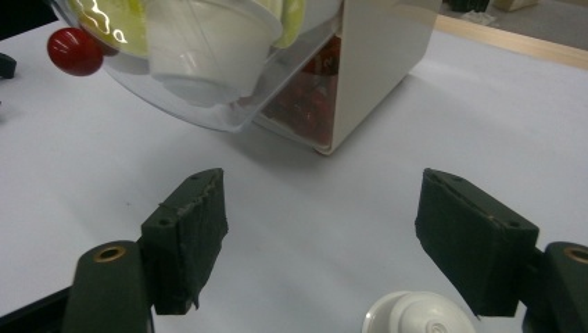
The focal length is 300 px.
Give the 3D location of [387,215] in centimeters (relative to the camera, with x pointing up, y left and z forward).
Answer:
(-3.3, -6.2, 20.0)

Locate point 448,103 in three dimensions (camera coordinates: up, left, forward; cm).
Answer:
(5.7, -14.0, 27.1)

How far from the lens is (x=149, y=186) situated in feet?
0.726

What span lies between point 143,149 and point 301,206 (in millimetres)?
141

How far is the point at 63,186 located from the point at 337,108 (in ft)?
0.689

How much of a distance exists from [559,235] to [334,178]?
14.4cm

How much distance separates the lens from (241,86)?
11.4 cm

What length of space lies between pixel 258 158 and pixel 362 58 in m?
0.106

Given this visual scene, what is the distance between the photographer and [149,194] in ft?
0.710

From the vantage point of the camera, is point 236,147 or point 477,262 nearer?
point 477,262

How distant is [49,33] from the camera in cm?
38.9

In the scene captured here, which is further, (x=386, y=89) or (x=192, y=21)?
(x=386, y=89)

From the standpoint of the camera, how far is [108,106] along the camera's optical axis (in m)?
0.286

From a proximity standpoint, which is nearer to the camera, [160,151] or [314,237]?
[314,237]

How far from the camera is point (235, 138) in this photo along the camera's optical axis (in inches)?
9.87

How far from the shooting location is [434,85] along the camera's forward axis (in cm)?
29.0

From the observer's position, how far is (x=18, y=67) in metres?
0.338
